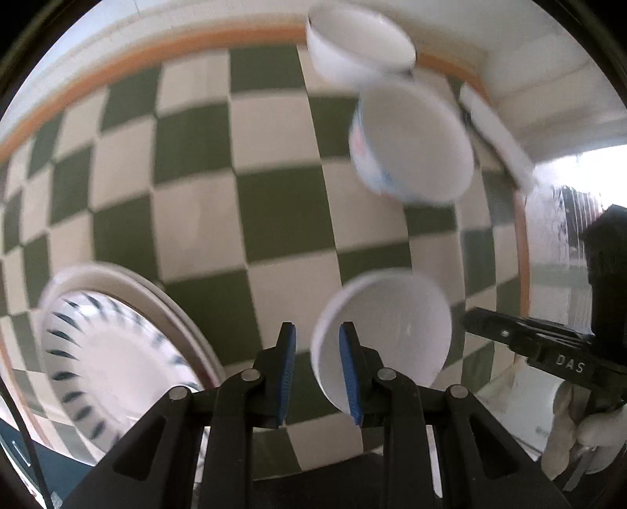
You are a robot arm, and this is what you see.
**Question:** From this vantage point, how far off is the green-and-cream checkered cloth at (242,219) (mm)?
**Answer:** 188 millimeters

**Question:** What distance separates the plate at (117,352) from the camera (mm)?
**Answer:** 142 millimeters

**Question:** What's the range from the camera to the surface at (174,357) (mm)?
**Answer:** 144 millimeters

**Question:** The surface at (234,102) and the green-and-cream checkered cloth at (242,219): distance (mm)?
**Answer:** 116 millimeters

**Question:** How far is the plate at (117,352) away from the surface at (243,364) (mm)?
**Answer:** 117 millimeters

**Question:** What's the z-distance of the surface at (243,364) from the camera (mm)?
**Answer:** 194 millimeters

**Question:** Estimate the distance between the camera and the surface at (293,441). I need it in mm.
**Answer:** 210 millimeters

